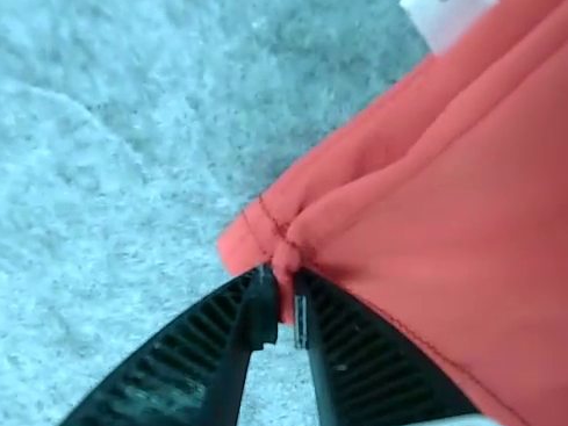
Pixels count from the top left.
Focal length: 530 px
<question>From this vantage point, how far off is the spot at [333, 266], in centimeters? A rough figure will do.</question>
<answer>13 cm</answer>
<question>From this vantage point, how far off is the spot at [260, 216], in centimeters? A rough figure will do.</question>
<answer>12 cm</answer>
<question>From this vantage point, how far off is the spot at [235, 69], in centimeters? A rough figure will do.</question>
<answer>11 cm</answer>
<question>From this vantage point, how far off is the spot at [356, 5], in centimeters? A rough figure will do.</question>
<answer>11 cm</answer>
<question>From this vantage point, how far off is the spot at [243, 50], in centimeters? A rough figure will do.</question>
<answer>11 cm</answer>
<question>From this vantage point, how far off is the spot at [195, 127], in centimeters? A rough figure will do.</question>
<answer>12 cm</answer>
